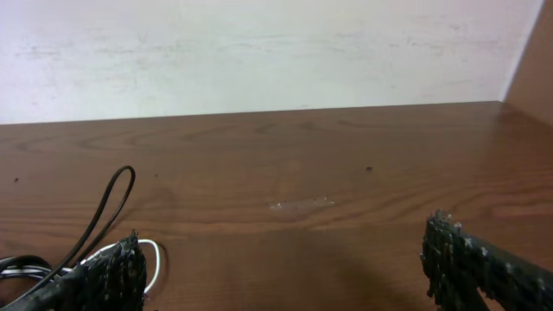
Operator: Which of these is closer to the viewer: the pale wall at (258,52) or pixel (311,243)?
Robot: Pixel (311,243) is nearer.
Operator: Tell me the distance from the viewpoint to pixel (411,155). Answer in centimetres.
Robot: Its depth is about 45.4 cm.
Operator: Report the depth value at pixel (174,198). Answer in centimetres.
Robot: Approximately 37.5 cm.
